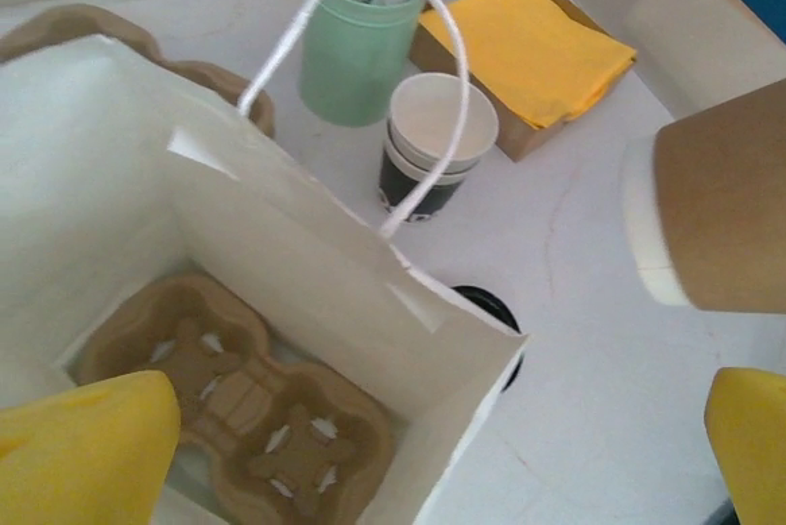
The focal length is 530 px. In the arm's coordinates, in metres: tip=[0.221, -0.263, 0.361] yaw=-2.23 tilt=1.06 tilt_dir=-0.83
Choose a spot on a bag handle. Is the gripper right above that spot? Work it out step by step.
Bag handle: pixel (310, 6)
Spot straight below the gripper: (308, 510)
Error right in the picture ≈ -0.037 m
Error up in the picture ≈ 0.161 m
Picture right, in the arm's axes = (cos(yaw), sin(yaw)) = (cos(-2.23), sin(-2.23)) = (-0.612, -0.790)
Picture up, in the arm's axes = (-sin(yaw), cos(yaw)) = (0.790, -0.612)
Move = error right × picture right + error up × picture up = -0.037 × (-0.612, -0.790) + 0.161 × (0.790, -0.612) = (0.150, -0.069) m
Goal = tip + move = (0.221, -0.263) + (0.150, -0.069) = (0.371, -0.332) m
Distance to move = √(0.150² + (-0.069)²) = 0.165 m
Lined up (within 0.02 m)? 0.165 ≥ 0.02, so no
